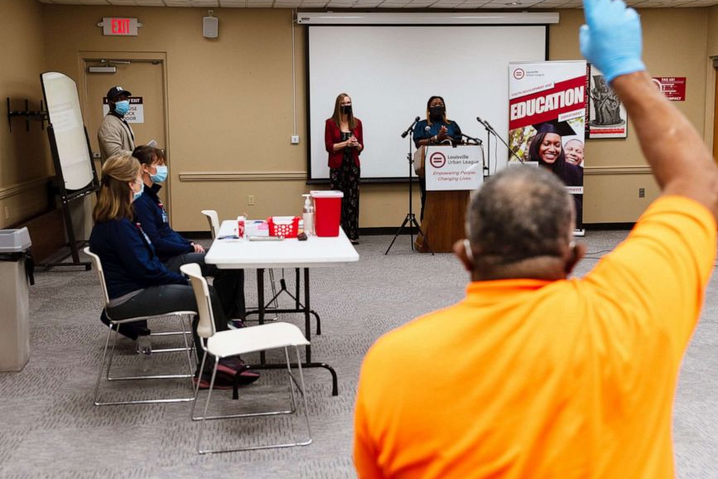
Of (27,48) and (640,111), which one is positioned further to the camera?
(27,48)

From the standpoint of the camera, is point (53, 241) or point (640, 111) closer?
point (640, 111)

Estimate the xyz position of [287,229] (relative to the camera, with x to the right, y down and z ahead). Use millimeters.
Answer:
(-384, -51, 4355)

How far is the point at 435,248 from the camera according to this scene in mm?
7931

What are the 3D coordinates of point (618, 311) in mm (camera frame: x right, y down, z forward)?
(304, 84, 950)

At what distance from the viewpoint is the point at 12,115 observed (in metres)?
7.19

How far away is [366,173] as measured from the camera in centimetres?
922

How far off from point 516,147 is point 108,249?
5982mm

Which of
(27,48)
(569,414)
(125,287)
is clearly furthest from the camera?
(27,48)

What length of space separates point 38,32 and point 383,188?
13.3 feet

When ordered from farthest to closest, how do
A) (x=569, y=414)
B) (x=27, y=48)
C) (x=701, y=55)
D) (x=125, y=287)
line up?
1. (x=701, y=55)
2. (x=27, y=48)
3. (x=125, y=287)
4. (x=569, y=414)

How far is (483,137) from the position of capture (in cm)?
922

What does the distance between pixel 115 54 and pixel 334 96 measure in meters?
2.43

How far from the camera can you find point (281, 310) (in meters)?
5.08

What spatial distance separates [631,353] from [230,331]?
8.75 feet

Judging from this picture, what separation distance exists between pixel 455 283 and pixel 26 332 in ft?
11.0

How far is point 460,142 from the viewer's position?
25.9ft

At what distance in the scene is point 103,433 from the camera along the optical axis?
11.3 ft

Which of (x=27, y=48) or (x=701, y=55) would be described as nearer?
(x=27, y=48)

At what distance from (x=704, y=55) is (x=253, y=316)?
688 centimetres

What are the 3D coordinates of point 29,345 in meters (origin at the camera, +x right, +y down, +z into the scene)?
(-1.89, 0.60, 4.62)

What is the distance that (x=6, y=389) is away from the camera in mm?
4008

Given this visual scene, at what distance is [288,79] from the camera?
29.8ft
